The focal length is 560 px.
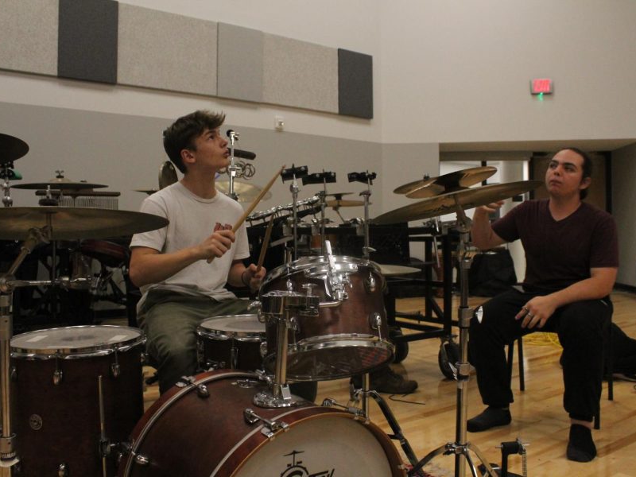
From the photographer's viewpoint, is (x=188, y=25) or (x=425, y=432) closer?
(x=425, y=432)

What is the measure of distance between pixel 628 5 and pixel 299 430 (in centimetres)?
875

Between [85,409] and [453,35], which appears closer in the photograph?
[85,409]

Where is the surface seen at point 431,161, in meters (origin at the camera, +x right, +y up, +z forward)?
(1.59, 1.07, 7.80)

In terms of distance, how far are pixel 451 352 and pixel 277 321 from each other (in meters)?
2.35

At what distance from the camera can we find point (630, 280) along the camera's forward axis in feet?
27.8

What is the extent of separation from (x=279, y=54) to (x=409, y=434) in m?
5.40

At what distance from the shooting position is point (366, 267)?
5.67ft

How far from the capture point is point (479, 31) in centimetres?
785

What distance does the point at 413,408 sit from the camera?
2958 mm

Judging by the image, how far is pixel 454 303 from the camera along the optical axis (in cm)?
676

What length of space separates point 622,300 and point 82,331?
725 cm

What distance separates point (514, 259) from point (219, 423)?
7918mm

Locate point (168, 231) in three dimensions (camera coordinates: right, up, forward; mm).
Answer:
(-615, 28, 2285)

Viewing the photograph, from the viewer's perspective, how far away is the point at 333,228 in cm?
363

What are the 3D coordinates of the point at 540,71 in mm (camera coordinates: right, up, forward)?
(3131, 2347, 7864)

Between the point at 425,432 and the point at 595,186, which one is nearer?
the point at 425,432

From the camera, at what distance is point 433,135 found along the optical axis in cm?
783

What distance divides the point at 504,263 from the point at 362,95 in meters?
3.05

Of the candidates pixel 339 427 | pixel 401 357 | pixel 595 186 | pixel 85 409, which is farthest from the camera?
pixel 595 186

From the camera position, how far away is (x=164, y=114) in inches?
236

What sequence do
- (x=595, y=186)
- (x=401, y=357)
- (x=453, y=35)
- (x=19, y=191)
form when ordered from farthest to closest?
(x=595, y=186)
(x=453, y=35)
(x=19, y=191)
(x=401, y=357)

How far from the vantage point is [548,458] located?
2277 mm
